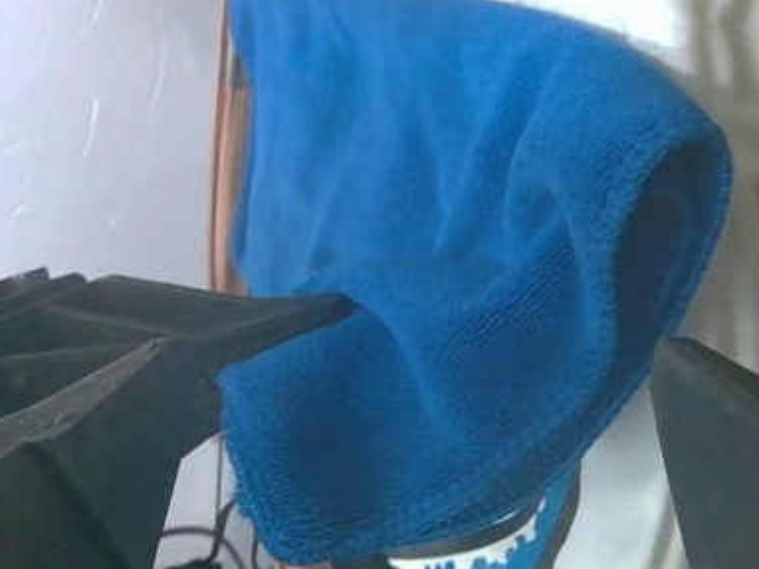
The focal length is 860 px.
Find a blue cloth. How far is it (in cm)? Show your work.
Pixel: (486, 171)
Endpoints: (469, 534), (482, 1)
Apparent span = √((482 − 469)² + (534 − 1)²) = 533 px
Real span ≈ 12.6 cm
Distance = focal length × real span / apparent span = 860 × 12.6 / 533 = 20.3 cm
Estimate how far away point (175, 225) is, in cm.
86.4
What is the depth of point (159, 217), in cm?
85.4
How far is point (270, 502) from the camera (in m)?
0.18
